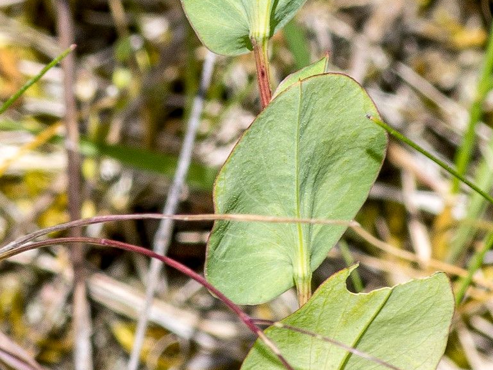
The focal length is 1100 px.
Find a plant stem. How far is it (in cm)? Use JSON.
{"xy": [263, 70], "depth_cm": 11.4}
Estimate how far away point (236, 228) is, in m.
0.109
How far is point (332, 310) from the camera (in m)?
0.108
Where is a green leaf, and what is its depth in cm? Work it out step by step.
Pixel: (295, 185)
Opposite edges: (231, 298), (351, 79)
Span in the image = sqrt((351 - 231)**2 + (298 - 79)**2) = 250 px
Physical span ~ 2.5 cm
Distance from the camera = focal length * physical span / span in the image = 1100 * 2.5 / 250 = 11.0 cm
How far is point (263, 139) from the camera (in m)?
0.105
